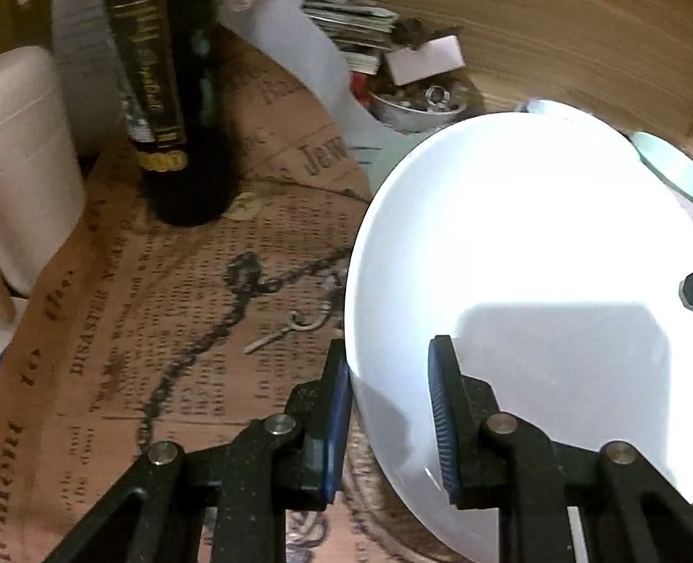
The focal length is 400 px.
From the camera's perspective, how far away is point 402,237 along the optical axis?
0.132 meters

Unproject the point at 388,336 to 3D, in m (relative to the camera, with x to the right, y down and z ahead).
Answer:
(0.013, 0.017, 0.120)

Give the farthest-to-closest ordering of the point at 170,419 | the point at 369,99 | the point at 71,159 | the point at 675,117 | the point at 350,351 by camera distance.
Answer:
the point at 675,117, the point at 369,99, the point at 71,159, the point at 170,419, the point at 350,351

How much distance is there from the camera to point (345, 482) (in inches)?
6.04

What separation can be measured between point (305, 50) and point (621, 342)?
271 millimetres

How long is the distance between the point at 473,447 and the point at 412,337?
0.055 metres

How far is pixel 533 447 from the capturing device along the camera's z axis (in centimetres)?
6.8

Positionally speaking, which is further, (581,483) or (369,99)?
(369,99)

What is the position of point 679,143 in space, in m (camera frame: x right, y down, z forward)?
(0.511, -0.205, 0.419)

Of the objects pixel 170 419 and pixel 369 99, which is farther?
pixel 369 99

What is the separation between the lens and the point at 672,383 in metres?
0.132

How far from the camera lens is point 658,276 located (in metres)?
0.148

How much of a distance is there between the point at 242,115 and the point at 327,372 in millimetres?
221

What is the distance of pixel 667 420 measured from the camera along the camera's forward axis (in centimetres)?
12.5

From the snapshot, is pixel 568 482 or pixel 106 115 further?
pixel 106 115

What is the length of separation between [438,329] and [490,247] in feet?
0.136

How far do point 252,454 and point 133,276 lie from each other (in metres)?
0.208

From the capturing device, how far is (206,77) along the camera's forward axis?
20.2 cm

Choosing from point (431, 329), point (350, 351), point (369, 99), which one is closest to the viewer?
point (350, 351)

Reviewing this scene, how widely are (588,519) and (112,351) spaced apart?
0.227 metres

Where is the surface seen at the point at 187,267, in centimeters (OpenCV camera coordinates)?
(-9.9, -0.7, 23.0)

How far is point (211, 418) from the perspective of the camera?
166mm

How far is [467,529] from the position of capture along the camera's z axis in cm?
9.4
